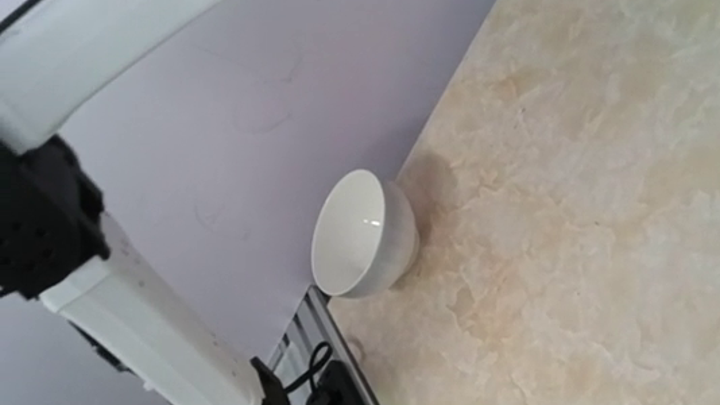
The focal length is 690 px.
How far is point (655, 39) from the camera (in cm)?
46.1
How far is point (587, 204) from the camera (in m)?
0.482
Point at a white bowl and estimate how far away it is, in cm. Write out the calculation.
Position in the image: (362, 234)
Edges: (338, 296), (392, 181)
Span in pixels = √((392 - 338)² + (296 - 181)²) = 127 px
Physical span ≈ 11.2 cm
Depth = focal length · physical span / span in pixels = 690 · 11.2 / 127 = 60.9 cm
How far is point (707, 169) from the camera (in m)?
0.409
